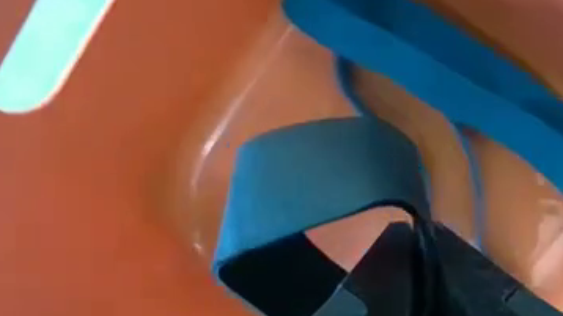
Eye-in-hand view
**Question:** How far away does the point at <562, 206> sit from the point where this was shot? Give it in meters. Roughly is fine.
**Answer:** It's 0.18 m away.

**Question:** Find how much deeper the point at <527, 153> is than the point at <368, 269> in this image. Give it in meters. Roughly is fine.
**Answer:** The gap is 0.09 m.

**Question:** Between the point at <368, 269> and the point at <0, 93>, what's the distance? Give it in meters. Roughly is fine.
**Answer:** approx 0.13 m

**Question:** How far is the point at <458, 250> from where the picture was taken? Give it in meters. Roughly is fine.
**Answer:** About 0.08 m from the camera.

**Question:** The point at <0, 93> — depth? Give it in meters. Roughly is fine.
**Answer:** The depth is 0.16 m.

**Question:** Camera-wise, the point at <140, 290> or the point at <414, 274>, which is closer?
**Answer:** Looks like the point at <414, 274>.

